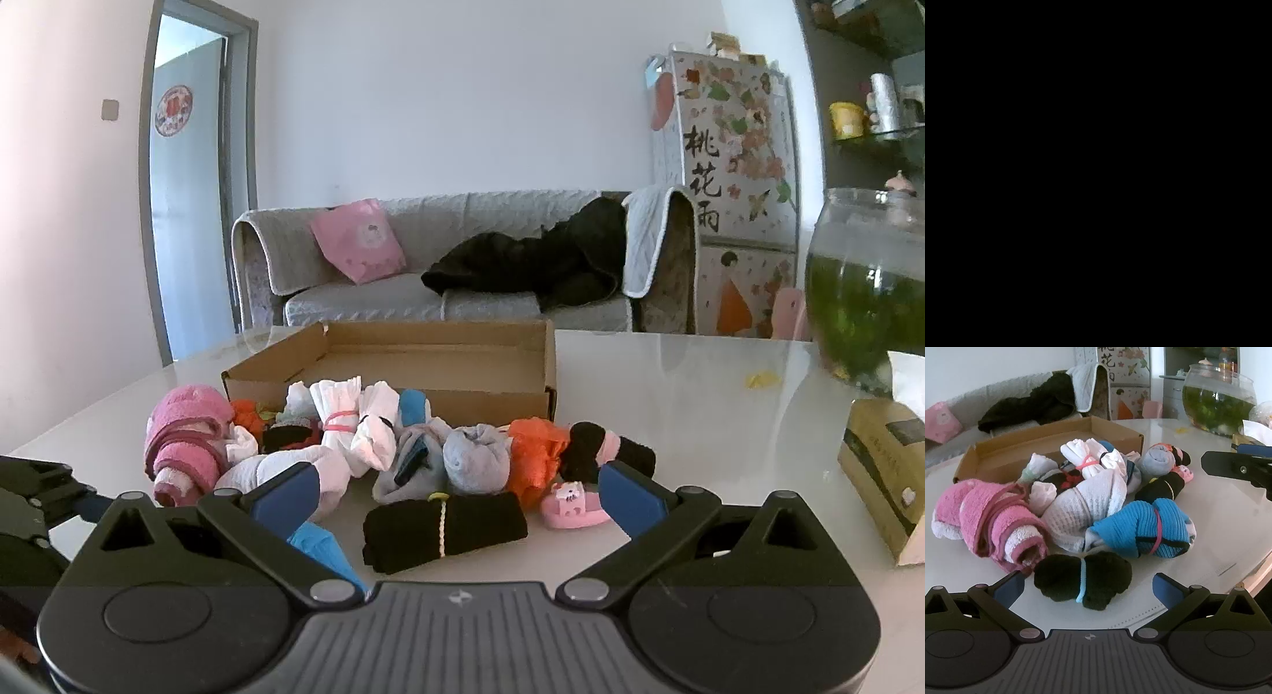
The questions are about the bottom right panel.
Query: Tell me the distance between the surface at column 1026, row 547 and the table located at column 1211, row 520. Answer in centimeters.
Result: Roughly 20.5 cm in a straight line.
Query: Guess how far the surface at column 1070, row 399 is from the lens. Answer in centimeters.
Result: Looks like 111.5 cm.
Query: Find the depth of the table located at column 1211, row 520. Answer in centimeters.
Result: It's about 21.4 cm away.
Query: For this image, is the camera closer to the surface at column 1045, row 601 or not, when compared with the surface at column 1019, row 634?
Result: Nope
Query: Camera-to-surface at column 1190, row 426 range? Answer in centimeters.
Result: Roughly 61.9 cm.
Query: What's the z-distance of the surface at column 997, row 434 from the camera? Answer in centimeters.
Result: That's 100.1 cm.
